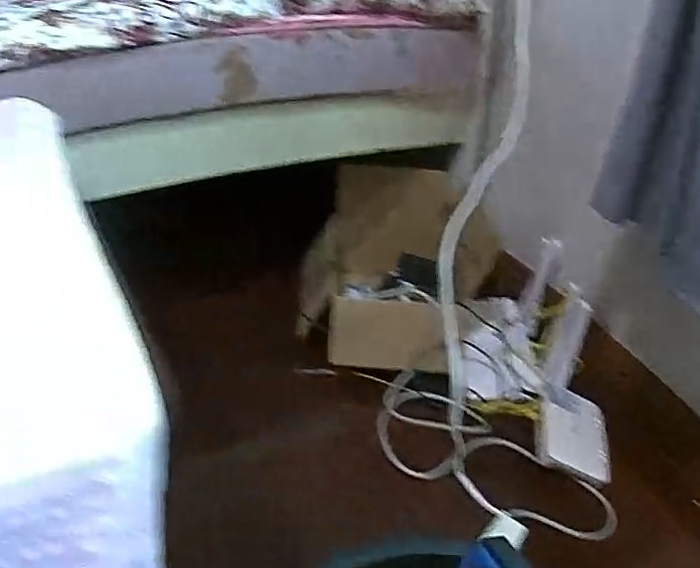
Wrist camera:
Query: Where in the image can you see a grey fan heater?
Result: Can't see any grey fan heater
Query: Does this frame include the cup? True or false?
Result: False
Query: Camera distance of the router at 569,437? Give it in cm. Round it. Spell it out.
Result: Eighty centimetres
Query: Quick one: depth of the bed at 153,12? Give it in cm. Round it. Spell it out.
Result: Seventy centimetres
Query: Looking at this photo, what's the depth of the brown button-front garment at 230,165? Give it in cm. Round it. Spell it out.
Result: No brown button-front garment visible
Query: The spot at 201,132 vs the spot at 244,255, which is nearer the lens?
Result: The spot at 201,132
